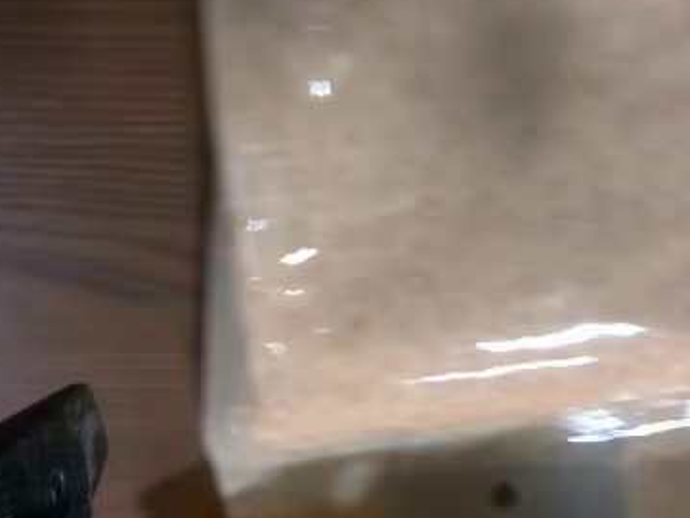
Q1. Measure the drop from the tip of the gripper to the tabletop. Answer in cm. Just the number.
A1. 6.5

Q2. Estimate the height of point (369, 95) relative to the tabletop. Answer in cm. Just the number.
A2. 2.1

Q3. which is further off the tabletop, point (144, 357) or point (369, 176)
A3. point (369, 176)

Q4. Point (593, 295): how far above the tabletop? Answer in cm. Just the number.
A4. 2.4

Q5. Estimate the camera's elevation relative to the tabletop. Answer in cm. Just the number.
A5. 14.0

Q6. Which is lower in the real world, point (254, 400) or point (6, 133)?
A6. point (6, 133)

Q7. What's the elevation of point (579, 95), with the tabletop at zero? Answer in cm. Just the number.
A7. 1.8

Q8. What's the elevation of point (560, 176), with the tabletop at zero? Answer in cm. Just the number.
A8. 2.0

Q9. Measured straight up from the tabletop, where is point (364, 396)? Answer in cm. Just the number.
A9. 2.6

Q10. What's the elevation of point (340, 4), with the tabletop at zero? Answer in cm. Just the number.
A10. 2.2

